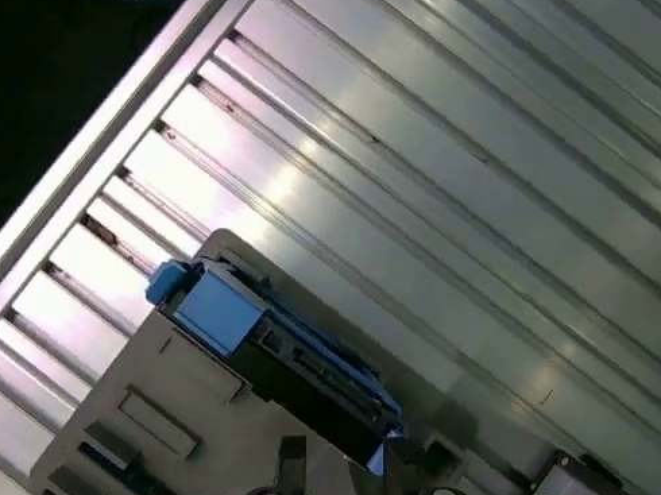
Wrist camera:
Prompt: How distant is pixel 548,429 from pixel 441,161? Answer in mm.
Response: I'd say 196 mm.

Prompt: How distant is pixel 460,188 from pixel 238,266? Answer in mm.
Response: I'd say 160 mm.

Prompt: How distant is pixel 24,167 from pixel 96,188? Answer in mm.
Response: I'd say 974 mm.

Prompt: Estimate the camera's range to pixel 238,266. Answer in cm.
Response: Somewhere near 32.9 cm.

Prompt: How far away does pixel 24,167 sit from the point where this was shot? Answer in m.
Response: About 1.164 m.

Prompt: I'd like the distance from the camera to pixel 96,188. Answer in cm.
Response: 35.4 cm.

